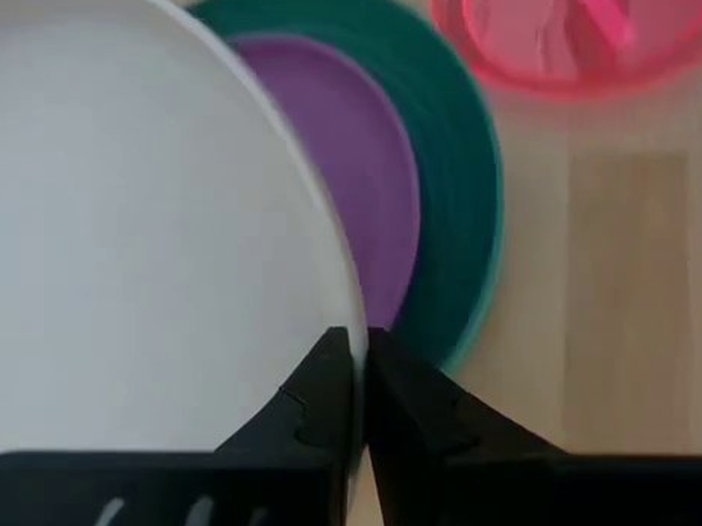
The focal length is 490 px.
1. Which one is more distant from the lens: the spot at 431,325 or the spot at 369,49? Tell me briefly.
The spot at 369,49 is further away.
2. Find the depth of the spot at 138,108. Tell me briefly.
Depth: 0.118 m.
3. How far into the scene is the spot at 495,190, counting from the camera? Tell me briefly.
Maybe 0.211 m.
